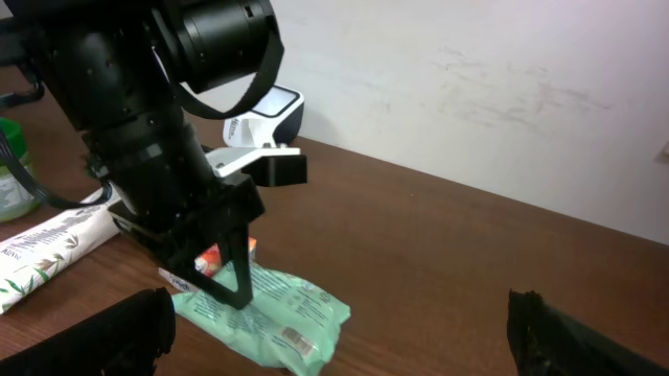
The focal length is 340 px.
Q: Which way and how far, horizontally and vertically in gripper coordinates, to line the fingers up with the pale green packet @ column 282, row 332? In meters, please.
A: left: 0.04 meters; down: 0.13 meters
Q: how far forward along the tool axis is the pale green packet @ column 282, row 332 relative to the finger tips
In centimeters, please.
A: 11 centimeters
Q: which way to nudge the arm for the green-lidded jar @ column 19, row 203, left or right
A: left
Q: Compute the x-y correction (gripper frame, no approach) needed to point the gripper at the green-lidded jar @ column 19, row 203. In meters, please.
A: left: 0.30 meters; down: 0.08 meters
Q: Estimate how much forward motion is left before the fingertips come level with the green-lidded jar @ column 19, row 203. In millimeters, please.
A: 214 millimeters
